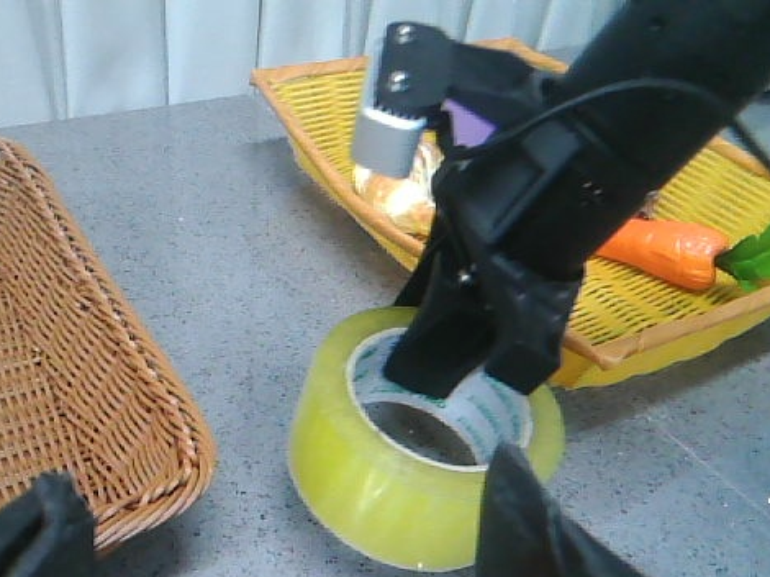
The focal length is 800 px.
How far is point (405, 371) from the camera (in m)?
0.36
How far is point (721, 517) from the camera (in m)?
0.41
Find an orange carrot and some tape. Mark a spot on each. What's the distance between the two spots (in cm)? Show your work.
Orange carrot: at (675, 253), depth ≈ 53.6 cm
Tape: at (395, 499), depth ≈ 31.4 cm
Difference across the image ≈ 24.4 cm
Depth difference = 53.6 - 31.4 = 22.2 cm
Total distance = √(difference across the image² + depth difference²) = √(24.4² + 22.2²) = 33.0 cm
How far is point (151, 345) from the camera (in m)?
0.38
